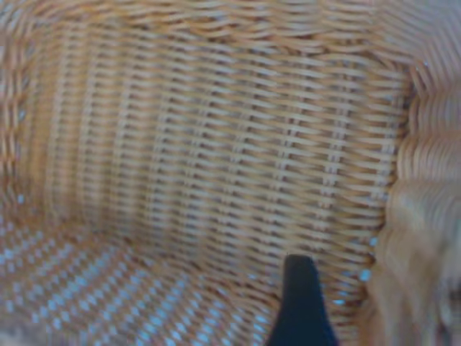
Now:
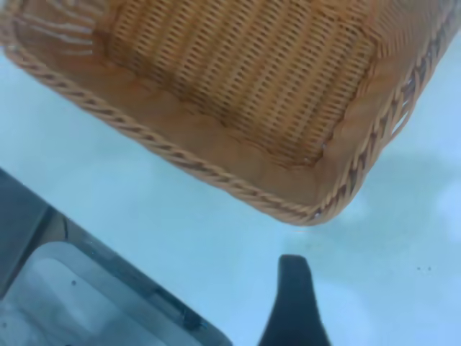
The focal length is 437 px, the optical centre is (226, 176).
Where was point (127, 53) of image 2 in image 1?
[41, 196]
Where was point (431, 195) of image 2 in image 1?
out of view
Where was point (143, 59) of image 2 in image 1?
[63, 198]
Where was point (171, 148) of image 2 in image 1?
out of view
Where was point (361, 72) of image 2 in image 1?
[394, 127]
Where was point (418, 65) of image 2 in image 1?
out of view
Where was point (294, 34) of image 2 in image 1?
[261, 98]
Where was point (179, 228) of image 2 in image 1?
out of view
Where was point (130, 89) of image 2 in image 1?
[44, 258]
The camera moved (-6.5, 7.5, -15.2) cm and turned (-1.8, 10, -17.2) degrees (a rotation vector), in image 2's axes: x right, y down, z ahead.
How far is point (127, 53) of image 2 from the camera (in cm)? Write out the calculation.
Match in image 1: (41, 196)
Lens distortion: small
Without the rotation = (41, 196) rotated by (1.8, -10, 17.2) degrees = (-51, 111)
Parallax in x = -51 - 127 = -178 px
Pixels from centre = -51 - 226 = -277 px
Depth = (focal length × move right - pixels from centre × move ahead) / parallax = (437 × (-6.5) - (-277) × (-15.2)) / (-178) = (-2840.5 - 4210.4) / (-178) = -7050.9 / (-178) = 39.6 cm
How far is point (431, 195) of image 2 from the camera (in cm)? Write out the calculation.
Match in image 1: out of view, so can't triangulate
Depth ≈ 36.5 cm
